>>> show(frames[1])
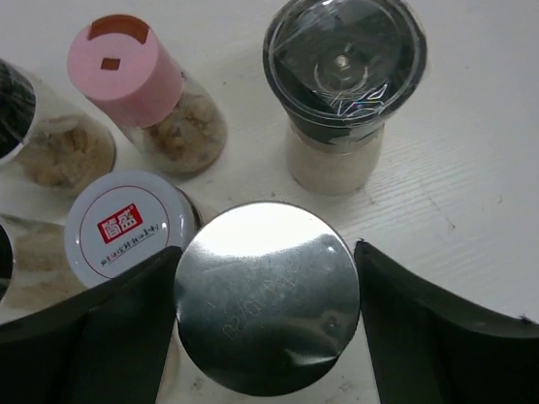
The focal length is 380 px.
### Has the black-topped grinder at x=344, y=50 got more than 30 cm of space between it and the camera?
no

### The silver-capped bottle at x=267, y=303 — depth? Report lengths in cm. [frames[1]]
11.0

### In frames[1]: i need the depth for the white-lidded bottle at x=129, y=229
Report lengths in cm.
17.9

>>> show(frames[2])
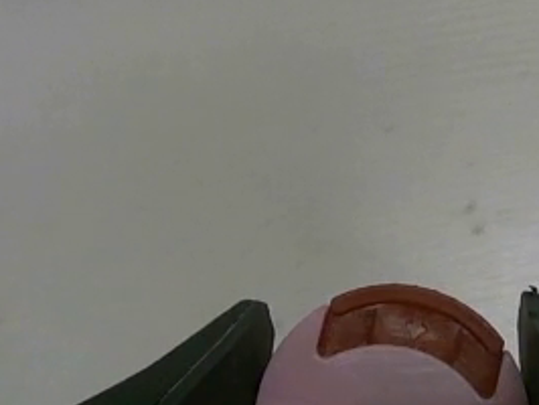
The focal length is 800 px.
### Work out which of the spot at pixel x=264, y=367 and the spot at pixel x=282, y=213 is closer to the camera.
spot at pixel x=264, y=367

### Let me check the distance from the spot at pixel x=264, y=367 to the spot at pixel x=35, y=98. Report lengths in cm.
21.6

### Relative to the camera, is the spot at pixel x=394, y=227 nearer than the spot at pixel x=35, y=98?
yes

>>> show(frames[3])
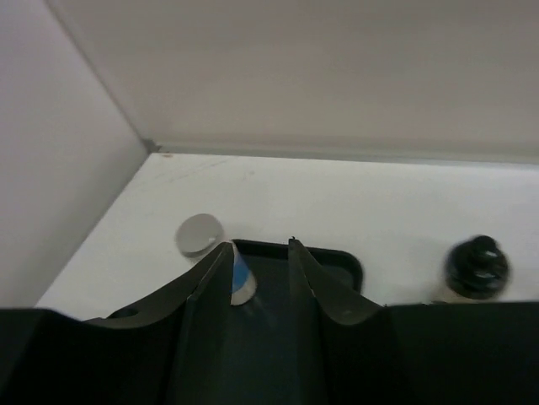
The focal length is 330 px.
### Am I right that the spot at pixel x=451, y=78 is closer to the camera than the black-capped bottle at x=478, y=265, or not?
no

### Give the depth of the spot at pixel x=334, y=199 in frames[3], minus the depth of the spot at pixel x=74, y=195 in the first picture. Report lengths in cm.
28.6

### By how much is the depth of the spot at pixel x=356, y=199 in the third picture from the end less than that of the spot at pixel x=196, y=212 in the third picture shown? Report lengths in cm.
37.3

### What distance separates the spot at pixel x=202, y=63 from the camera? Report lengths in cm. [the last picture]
59.6

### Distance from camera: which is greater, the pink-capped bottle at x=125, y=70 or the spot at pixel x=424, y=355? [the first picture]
pink-capped bottle at x=125, y=70

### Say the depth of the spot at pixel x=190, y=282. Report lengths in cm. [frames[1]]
11.3

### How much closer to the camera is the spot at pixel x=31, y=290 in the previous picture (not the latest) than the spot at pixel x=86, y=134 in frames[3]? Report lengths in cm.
43.4

